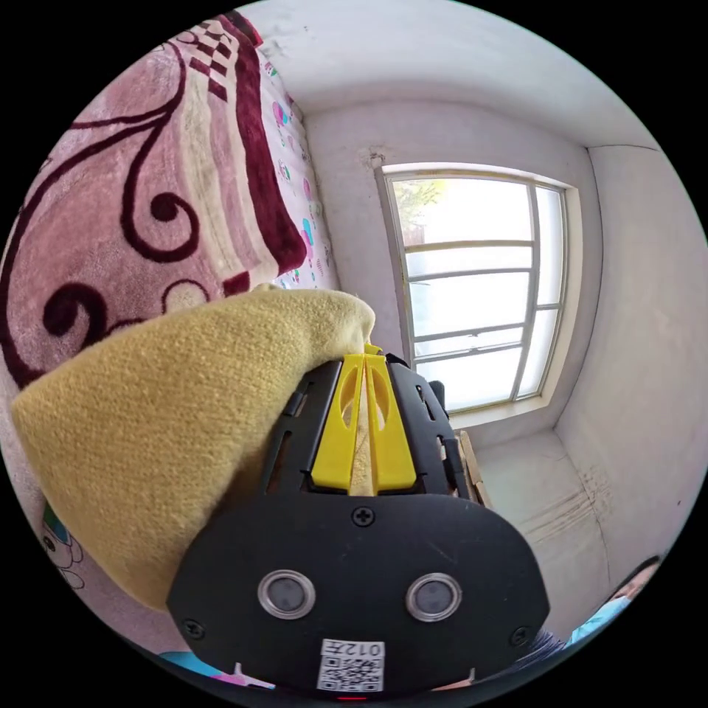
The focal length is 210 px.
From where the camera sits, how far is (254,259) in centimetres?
32.9

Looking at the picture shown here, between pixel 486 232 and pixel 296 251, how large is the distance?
1621 mm

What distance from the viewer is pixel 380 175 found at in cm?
102.3

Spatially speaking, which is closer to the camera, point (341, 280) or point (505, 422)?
point (341, 280)

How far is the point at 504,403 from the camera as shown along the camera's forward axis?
7.007ft

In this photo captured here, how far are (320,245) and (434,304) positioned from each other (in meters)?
1.09

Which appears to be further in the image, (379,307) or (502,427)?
(502,427)

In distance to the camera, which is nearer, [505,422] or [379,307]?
[379,307]

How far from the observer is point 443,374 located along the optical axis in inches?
79.22

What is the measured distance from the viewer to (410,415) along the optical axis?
8.2 cm

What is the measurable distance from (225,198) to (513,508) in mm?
3041

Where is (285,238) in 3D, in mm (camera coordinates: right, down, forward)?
(-175, -298, 446)

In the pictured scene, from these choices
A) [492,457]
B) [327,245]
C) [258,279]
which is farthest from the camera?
[492,457]

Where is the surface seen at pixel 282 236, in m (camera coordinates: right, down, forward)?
(-0.180, -0.302, 0.441)

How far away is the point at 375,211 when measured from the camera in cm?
114.9

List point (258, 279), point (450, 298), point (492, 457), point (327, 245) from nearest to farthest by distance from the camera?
point (258, 279)
point (327, 245)
point (450, 298)
point (492, 457)

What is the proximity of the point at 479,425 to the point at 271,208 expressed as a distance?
8.457 feet

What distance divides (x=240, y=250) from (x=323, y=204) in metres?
1.19

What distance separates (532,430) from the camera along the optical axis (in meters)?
2.12

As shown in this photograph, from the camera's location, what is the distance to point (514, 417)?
199.0 cm

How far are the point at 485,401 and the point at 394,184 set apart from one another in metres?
2.40

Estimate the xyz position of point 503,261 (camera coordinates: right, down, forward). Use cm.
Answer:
(125.4, -83.1, 138.6)

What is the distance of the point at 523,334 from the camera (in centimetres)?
168.7
